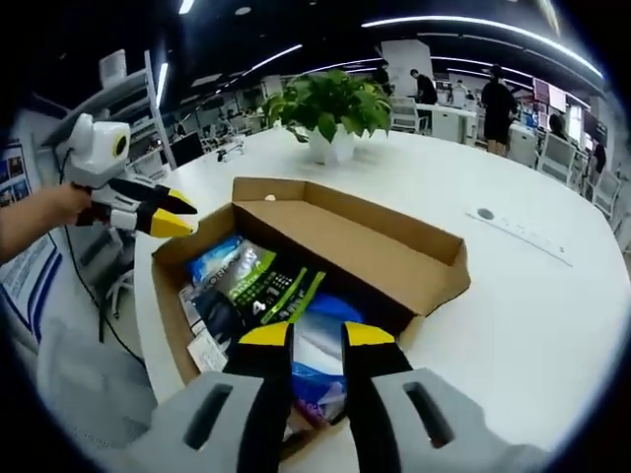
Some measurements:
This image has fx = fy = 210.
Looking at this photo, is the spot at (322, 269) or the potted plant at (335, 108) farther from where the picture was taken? the potted plant at (335, 108)
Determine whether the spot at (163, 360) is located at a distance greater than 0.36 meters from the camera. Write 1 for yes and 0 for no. 0
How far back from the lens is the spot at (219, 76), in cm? 433.2 centimeters
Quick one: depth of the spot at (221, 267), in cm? 25.8 centimeters
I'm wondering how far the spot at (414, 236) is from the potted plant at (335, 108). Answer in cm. 39.6 centimeters
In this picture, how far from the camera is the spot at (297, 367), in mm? 132 millimeters
